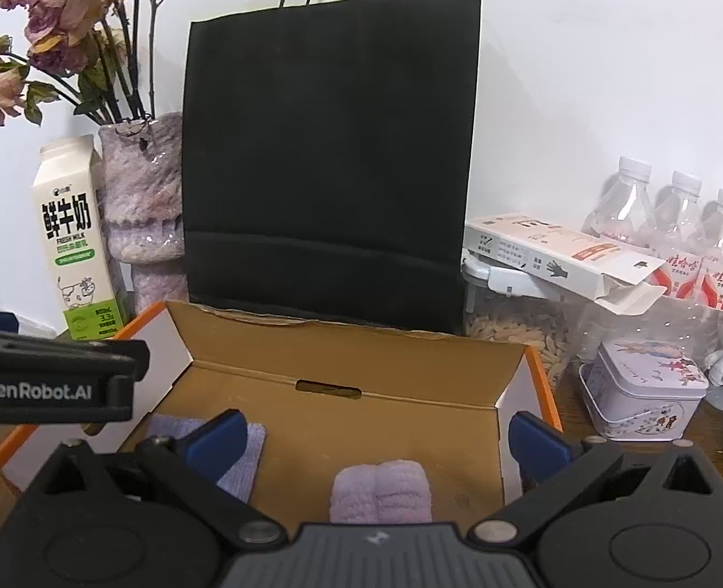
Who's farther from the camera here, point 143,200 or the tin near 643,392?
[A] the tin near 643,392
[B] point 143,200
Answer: [B]
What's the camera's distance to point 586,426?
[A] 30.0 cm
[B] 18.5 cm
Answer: [A]
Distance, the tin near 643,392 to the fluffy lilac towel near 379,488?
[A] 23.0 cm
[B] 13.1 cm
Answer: [A]
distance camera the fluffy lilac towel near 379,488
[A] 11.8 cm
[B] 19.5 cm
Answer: [B]
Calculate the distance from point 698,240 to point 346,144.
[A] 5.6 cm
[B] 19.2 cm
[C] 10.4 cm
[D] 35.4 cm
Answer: [D]
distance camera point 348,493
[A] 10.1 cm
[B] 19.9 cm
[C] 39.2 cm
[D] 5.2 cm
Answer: [B]
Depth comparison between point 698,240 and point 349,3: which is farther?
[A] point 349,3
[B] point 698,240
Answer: [B]
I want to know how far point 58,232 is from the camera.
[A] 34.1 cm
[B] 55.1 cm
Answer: [A]
